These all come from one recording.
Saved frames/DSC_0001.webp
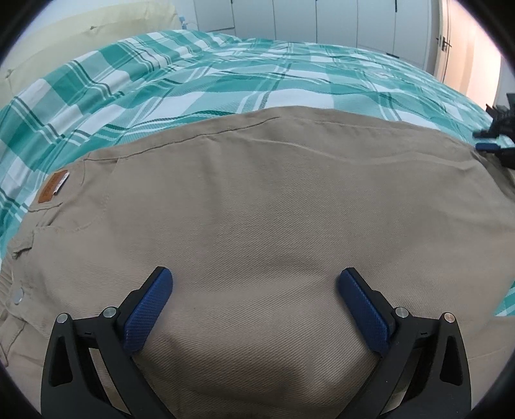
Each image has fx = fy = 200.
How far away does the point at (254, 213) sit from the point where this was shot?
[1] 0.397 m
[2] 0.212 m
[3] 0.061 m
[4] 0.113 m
4
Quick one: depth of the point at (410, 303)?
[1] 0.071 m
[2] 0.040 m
1
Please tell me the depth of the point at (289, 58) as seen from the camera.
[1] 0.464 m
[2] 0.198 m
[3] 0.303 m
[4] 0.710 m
1
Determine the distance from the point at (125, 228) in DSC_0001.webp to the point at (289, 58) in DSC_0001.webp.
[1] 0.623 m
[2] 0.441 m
1
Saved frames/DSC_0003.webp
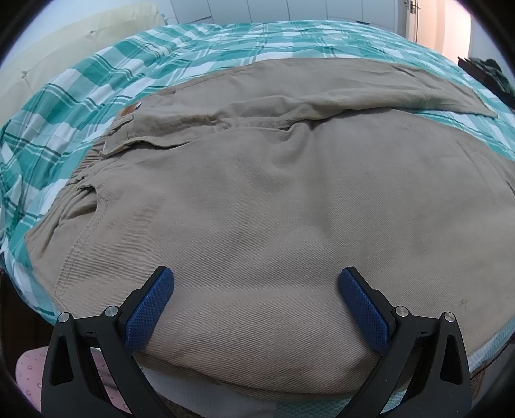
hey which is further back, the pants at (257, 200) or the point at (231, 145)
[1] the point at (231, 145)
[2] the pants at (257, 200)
1
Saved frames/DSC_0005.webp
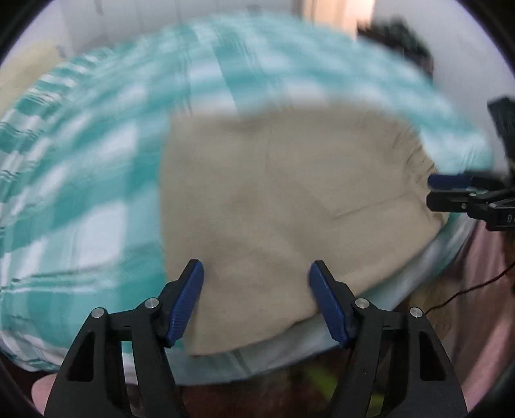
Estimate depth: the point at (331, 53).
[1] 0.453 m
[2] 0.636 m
1
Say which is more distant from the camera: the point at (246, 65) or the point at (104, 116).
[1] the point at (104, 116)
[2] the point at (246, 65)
2
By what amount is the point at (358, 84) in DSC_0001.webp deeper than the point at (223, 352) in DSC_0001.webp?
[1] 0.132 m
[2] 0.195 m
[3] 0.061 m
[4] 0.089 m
2
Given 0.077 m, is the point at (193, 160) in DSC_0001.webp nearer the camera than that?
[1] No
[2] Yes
1
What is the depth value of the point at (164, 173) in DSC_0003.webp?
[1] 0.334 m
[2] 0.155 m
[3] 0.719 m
2
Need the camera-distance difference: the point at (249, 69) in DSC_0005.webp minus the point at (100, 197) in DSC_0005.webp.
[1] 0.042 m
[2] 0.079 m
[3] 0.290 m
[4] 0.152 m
4
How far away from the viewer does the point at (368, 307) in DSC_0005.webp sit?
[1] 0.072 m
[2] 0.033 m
1
